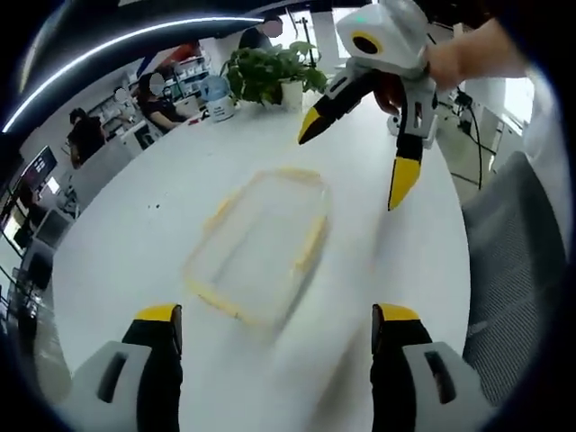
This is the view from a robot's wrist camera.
how about the potted plant @ column 265, row 72, is it farther than 1000 mm from the camera
(yes/no)
No
From this vantage point, how far off is the round white table @ column 135, row 234?
315 mm
Is the spot at column 299, row 183 less than 500 mm away from where the picture was taken? (yes/no)
Yes
What distance separates the potted plant @ column 265, row 72 from the round white table @ column 135, row 234?
600 mm
depth of the spot at column 273, row 122
560 mm
